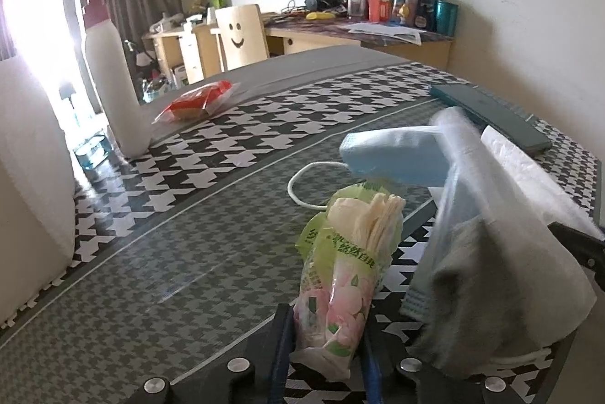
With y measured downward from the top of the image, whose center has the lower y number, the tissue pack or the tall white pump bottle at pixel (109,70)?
the tall white pump bottle
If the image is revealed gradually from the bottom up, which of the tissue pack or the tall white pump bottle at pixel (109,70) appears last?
the tall white pump bottle
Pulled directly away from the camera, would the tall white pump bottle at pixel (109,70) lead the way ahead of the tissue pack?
yes
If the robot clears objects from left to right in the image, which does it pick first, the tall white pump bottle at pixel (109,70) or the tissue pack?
the tall white pump bottle
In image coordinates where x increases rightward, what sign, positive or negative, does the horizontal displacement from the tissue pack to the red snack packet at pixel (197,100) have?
negative
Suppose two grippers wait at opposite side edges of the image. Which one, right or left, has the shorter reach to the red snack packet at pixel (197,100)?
left
